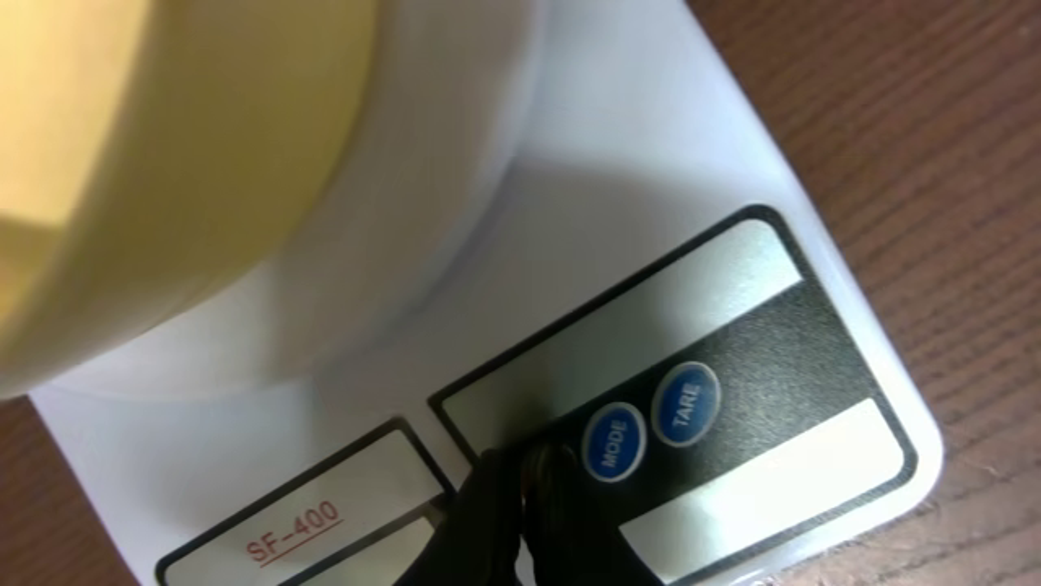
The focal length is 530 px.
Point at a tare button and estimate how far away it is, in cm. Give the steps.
Pixel: (687, 404)
Edge pixels: (679, 447), (696, 362)
Size in the image = sqrt((696 - 679)**2 + (447 - 362)**2) = 87 px
Physical size ~ 1.5 cm
Distance = focal length * physical size / size in the image = 530 * 1.5 / 87 = 9.1 cm
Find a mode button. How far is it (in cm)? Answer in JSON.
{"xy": [607, 443], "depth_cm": 9.2}
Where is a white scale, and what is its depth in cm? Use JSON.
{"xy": [653, 194], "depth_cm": 8.4}
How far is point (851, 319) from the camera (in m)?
0.085
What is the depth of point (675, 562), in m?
0.095
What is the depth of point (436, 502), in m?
0.098
